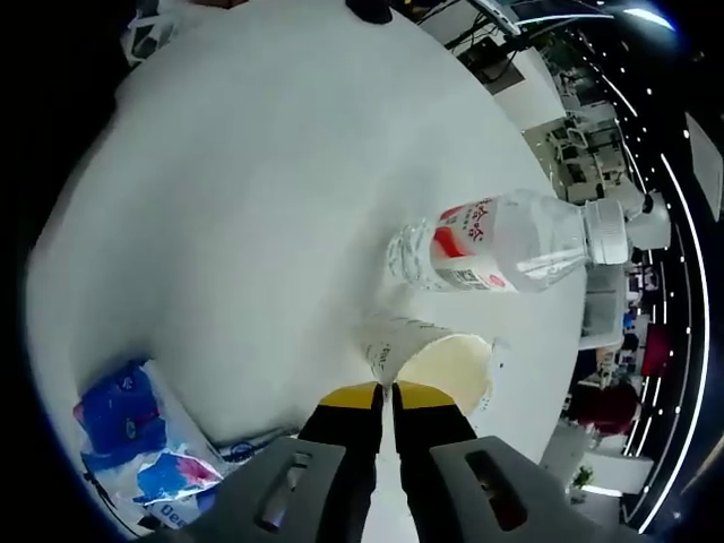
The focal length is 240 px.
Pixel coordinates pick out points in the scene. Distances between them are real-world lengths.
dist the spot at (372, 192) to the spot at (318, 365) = 16.4cm.
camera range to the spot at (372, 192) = 21.9cm.
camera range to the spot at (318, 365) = 18.5cm.
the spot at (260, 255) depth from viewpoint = 16.6cm.
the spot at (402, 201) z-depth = 23.7cm.
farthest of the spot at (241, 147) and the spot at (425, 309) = The spot at (425, 309).
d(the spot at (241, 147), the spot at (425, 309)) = 23.6cm.
